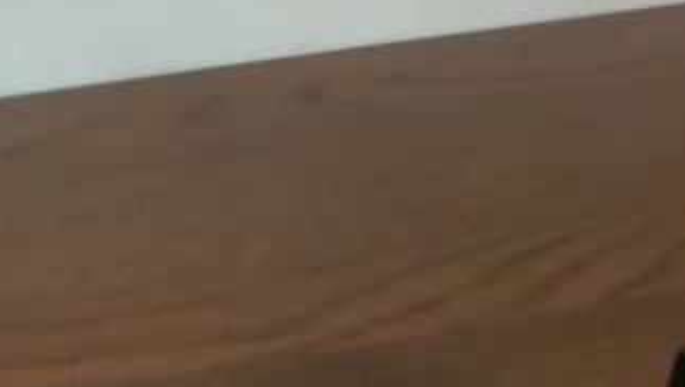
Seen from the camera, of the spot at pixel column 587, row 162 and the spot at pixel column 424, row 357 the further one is the spot at pixel column 587, row 162.
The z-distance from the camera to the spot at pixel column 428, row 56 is 58cm.
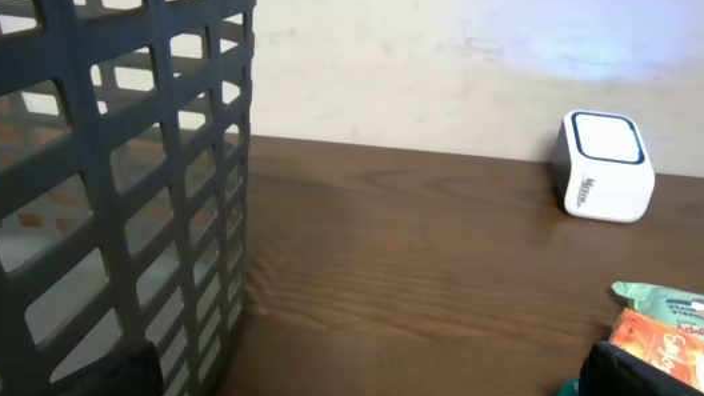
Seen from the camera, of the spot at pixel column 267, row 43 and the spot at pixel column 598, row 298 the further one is the spot at pixel column 267, row 43.
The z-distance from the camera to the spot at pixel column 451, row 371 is 29cm.
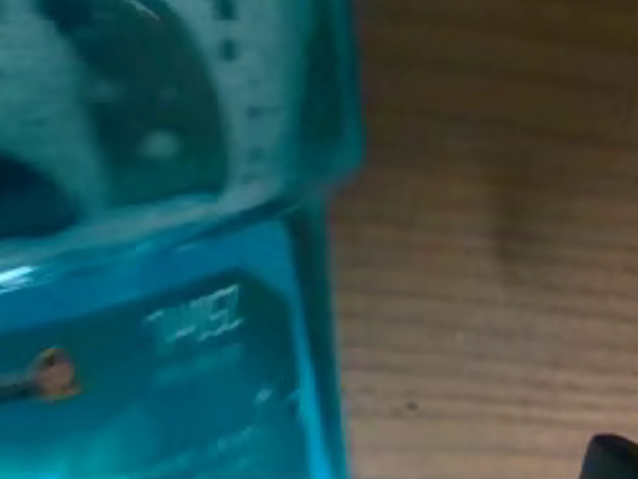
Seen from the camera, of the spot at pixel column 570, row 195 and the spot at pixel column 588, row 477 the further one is the spot at pixel column 570, row 195.
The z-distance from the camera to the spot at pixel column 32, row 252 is 7cm.
